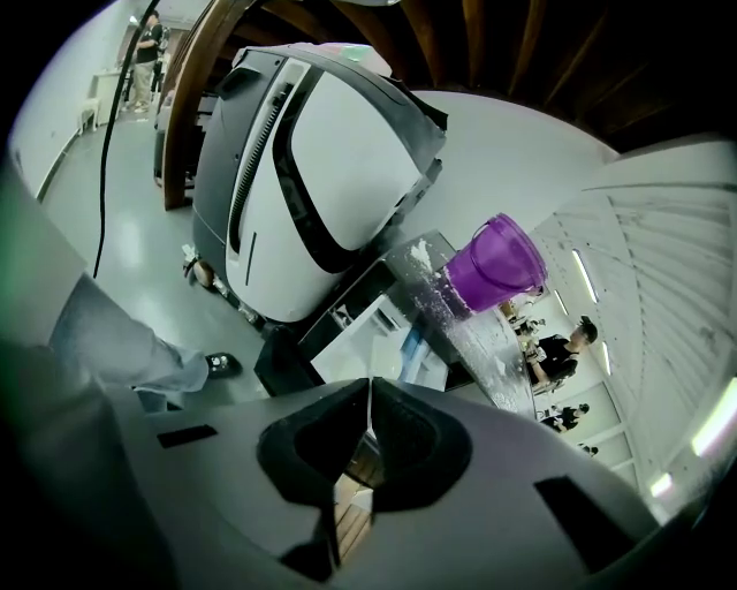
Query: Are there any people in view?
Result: Yes, several people.
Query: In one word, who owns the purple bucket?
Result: Unknown; the photo can't show that.
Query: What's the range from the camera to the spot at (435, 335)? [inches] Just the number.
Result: 8.7
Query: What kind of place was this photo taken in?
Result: A large indoor workspace.
